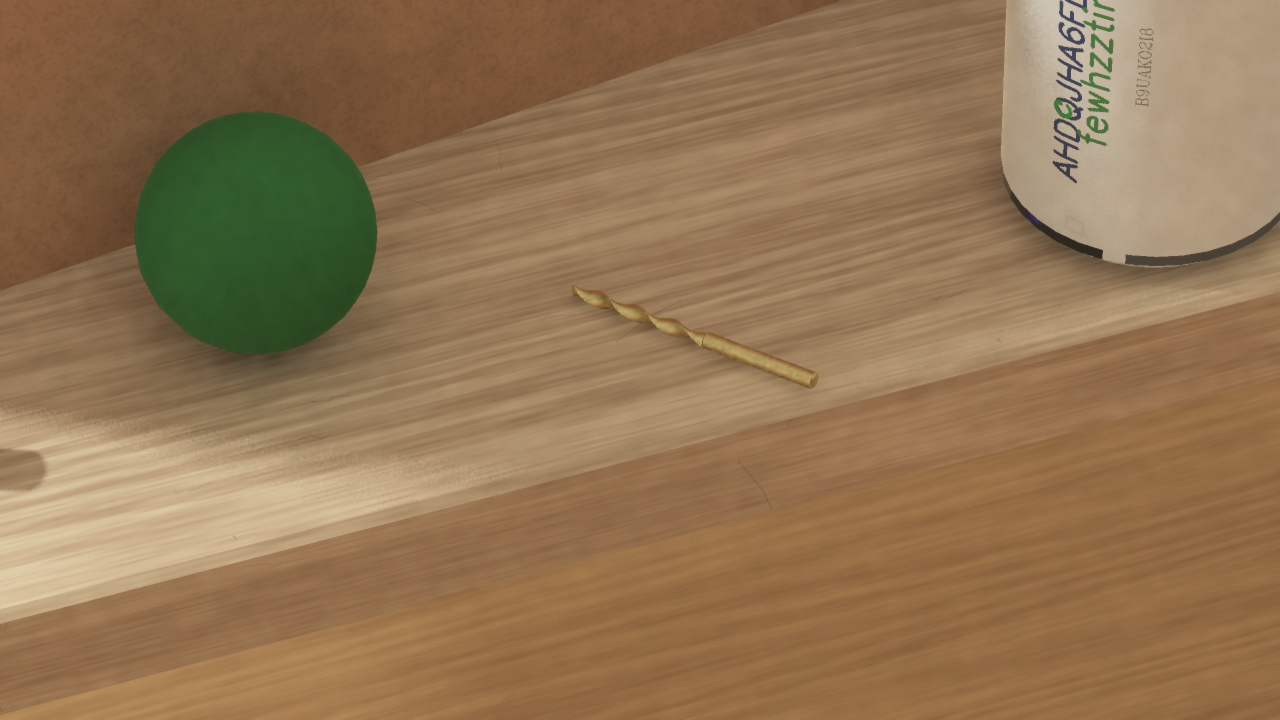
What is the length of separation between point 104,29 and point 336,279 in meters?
0.072

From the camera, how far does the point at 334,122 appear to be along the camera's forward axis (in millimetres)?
949

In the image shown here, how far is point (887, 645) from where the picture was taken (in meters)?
2.061

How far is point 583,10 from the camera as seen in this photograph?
3.159ft

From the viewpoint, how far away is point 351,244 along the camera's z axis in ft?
2.935

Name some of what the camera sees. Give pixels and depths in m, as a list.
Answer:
- ball (255,232): 0.883 m

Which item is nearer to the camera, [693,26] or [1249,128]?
[1249,128]

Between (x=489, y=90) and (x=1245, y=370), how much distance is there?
0.177 meters

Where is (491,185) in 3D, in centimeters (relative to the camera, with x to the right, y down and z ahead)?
(-3.3, -3.8, 95.5)

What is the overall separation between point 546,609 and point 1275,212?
1181 millimetres

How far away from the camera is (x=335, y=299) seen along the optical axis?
0.897m

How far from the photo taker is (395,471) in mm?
892

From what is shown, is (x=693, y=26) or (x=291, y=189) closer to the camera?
(x=291, y=189)

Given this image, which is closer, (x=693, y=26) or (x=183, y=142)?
(x=183, y=142)

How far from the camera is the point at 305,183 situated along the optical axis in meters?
0.888

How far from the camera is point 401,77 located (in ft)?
3.118

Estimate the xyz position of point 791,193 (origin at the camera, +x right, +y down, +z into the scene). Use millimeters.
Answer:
(33, -36, 951)

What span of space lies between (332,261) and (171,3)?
0.218 ft
